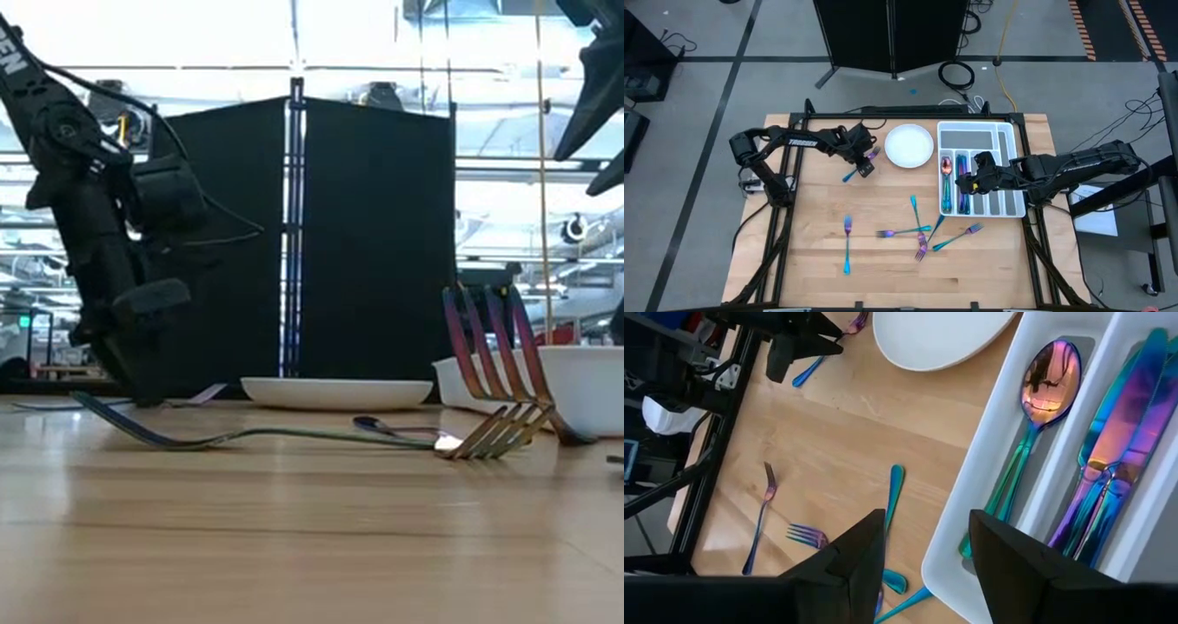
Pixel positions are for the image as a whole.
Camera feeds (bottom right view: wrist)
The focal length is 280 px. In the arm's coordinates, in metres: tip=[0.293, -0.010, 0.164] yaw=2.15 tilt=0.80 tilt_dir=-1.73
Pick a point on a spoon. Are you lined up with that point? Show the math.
Spoon: at (1037, 393)
Where the gripper would land if lowered straight down: (1025, 514)
Gap right in the picture ≈ 0.015 m
Gap up in the picture ≈ 0.100 m
Picture right, in the arm's axes = (cos(yaw), sin(yaw)) = (cos(2.15), sin(2.15)) = (-0.547, 0.837)
Picture up, in the arm's axes = (-sin(yaw), cos(yaw)) = (-0.837, -0.547)
Move = gap right * picture right + gap up * picture up = 0.015 * (-0.547, 0.837) + 0.100 * (-0.837, -0.547) = (-0.092, -0.042) m
Target = tip + move = (0.293, -0.010) + (-0.092, -0.042) = (0.201, -0.052) m
Distance to move = sqrt((-0.092)^2 + (-0.042)^2) = 0.101 m
Lined up (within 0.02 m)? 0.101 >= 0.02, so no
